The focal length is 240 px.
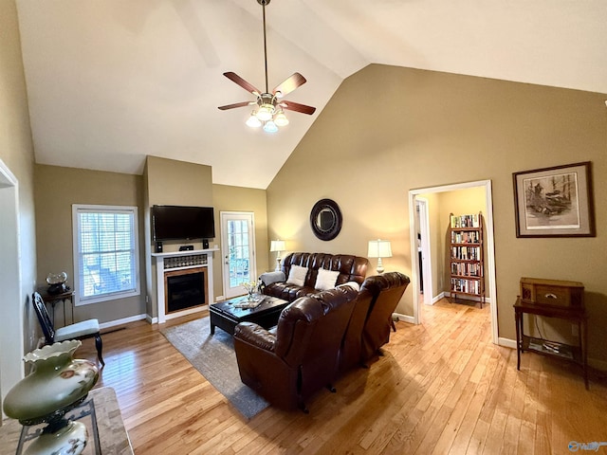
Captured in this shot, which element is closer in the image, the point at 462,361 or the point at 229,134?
the point at 462,361

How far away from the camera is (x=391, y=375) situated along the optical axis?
8.59 feet

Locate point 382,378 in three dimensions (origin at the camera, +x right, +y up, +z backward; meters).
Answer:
(0.83, -1.59, -2.57)

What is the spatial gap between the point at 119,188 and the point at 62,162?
0.83 meters

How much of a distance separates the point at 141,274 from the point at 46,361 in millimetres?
4356

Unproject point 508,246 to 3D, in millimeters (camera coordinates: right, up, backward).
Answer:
(2623, -248, -3119)

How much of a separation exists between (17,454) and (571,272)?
14.9ft

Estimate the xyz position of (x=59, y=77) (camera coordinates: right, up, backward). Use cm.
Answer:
(-295, 182, -295)

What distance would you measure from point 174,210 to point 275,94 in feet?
10.4

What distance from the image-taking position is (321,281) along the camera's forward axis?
447 cm

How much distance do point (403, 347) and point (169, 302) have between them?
4.12m

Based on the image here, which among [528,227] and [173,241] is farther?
[173,241]

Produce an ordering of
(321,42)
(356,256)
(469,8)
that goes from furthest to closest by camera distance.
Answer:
(356,256) → (321,42) → (469,8)

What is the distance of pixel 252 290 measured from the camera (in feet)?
12.4

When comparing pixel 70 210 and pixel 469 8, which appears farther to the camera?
pixel 70 210

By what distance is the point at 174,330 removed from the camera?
4.05 meters

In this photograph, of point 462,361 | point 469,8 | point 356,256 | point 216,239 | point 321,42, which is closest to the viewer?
point 469,8

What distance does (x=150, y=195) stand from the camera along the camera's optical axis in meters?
4.45

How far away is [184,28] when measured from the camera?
293 centimetres

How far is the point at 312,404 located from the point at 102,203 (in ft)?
15.6

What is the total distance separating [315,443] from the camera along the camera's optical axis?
1.82 meters

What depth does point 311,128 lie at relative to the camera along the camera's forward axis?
5.42 m

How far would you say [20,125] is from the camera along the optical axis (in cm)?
263
